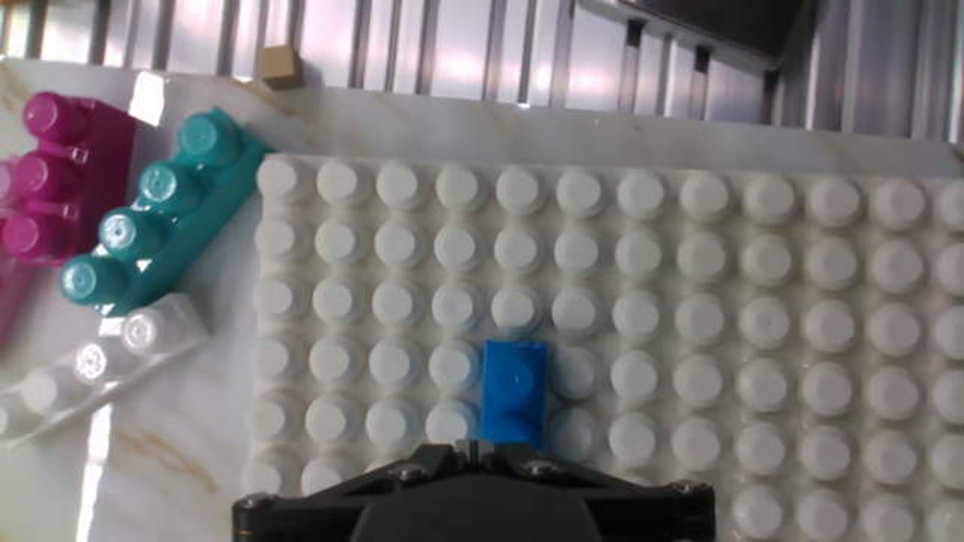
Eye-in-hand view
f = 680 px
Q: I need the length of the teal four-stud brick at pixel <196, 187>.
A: 12.0 cm
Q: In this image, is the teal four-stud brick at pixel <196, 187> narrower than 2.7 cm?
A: No
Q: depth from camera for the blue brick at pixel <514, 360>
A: 31.2 cm
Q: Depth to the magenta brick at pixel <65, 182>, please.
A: 36.2 cm
